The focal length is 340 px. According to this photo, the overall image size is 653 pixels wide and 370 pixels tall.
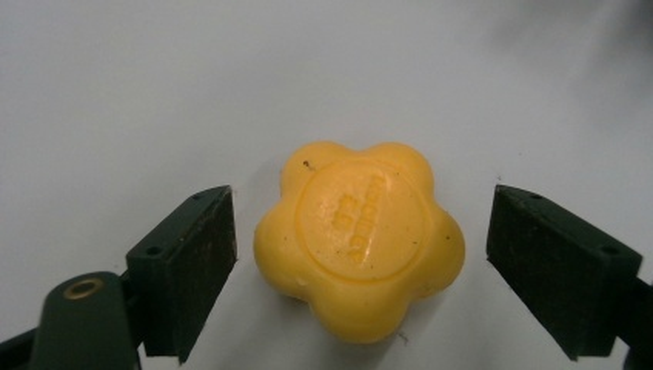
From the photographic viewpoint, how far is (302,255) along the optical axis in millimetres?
93

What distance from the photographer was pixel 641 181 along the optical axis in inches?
5.57

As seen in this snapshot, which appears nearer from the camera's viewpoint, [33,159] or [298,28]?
[33,159]

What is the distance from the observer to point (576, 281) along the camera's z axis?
66 millimetres

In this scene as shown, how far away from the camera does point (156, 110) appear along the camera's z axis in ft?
0.505

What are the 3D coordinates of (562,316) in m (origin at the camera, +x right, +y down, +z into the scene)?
(0.049, 0.028, 0.069)

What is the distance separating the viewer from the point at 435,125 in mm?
152

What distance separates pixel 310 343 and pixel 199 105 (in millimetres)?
113

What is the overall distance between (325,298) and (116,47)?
0.550 ft

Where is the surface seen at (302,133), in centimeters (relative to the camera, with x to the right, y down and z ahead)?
(-1.1, -2.3, 14.9)

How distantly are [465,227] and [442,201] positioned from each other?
0.045 feet

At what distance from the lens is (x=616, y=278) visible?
61 mm

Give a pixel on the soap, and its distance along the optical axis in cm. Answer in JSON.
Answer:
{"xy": [359, 239], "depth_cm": 9.4}

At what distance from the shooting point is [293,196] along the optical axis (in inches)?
3.97

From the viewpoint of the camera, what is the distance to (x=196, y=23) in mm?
176

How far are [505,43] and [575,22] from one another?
0.144ft

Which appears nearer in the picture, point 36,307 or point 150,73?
point 36,307
